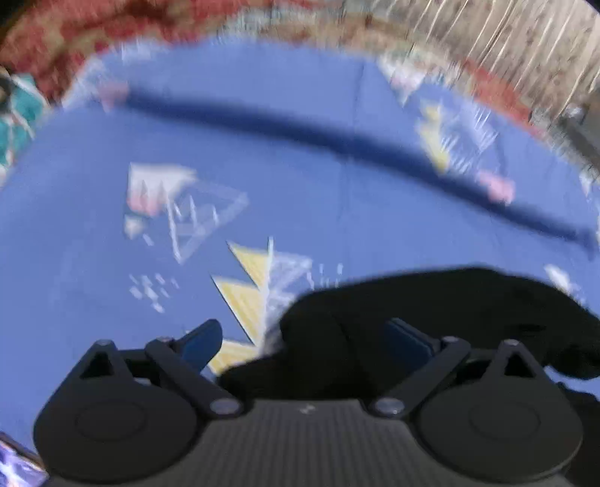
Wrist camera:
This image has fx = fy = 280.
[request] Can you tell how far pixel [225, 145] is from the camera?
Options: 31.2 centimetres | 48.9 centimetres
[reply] 31.2 centimetres
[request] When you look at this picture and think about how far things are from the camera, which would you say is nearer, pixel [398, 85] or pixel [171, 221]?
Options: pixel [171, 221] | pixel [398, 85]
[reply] pixel [171, 221]
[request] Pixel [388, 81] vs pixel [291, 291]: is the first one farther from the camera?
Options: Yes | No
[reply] Yes
